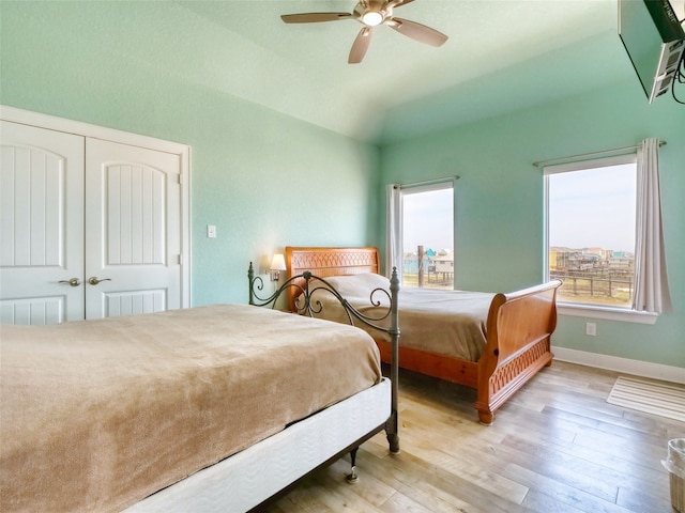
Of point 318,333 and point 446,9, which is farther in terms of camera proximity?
point 446,9

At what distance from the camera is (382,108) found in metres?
4.55

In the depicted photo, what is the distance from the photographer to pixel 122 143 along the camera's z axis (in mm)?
2723

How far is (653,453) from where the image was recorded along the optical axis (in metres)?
1.92

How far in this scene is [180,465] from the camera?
3.32ft

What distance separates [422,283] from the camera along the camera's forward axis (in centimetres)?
486

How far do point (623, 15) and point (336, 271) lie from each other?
134 inches

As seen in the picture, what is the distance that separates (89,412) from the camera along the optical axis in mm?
871

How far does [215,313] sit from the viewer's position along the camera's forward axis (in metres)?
2.19

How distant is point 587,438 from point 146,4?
4.28 m

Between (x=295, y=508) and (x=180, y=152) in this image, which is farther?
(x=180, y=152)

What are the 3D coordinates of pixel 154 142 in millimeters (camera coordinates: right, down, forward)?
(-1632, -990, 2893)

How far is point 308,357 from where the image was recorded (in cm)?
143

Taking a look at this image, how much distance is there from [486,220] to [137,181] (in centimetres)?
378

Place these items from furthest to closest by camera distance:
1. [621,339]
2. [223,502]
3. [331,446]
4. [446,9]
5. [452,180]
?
[452,180], [621,339], [446,9], [331,446], [223,502]

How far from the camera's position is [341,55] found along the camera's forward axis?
10.8 ft

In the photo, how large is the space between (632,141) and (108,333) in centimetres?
449

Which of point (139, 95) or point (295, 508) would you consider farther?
point (139, 95)

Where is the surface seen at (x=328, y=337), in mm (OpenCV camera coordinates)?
(-70, 390, 1606)

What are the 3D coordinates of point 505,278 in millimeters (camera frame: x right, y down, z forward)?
(1961, 264, 4000)

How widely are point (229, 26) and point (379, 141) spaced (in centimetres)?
277

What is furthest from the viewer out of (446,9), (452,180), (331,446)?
(452,180)

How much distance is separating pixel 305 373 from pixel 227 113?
2.96 metres
